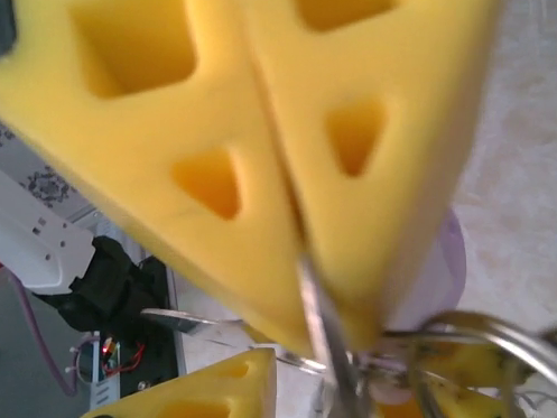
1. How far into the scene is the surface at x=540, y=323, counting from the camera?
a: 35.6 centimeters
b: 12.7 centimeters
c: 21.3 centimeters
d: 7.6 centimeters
a
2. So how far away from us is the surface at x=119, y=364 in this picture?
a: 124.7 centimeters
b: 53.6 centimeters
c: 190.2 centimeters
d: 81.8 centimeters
b
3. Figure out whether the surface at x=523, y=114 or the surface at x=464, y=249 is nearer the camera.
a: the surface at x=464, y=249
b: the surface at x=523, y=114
a
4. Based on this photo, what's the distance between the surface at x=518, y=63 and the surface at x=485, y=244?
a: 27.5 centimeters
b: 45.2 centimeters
a
